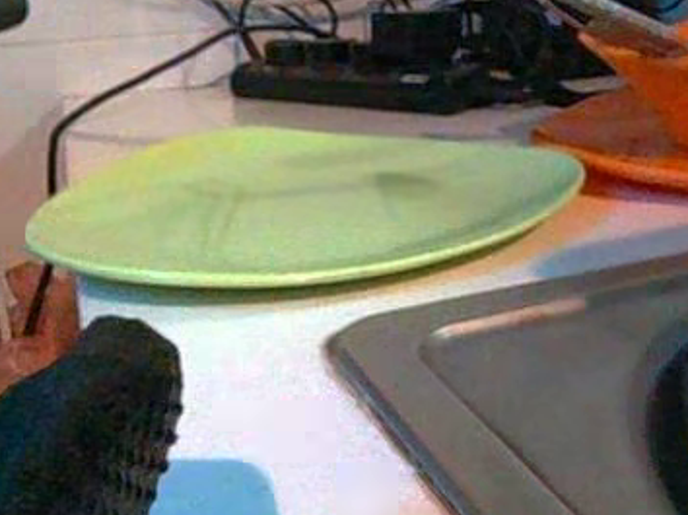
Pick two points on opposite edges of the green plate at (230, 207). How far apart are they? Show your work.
Real size ≈ 22.2 cm
Opposite edges: (41, 207), (558, 207)
Size in pixels = 558 - 41 = 517 px
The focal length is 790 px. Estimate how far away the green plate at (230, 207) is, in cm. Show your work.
Distance = focal length * real size / size in pixels = 790 * 22.2 / 517 = 33.9 cm
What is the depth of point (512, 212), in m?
0.312
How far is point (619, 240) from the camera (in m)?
0.302
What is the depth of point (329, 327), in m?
0.243
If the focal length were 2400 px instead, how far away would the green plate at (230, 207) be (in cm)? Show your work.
Distance = focal length * real size / size in pixels = 2400 * 22.2 / 517 = 103.1 cm
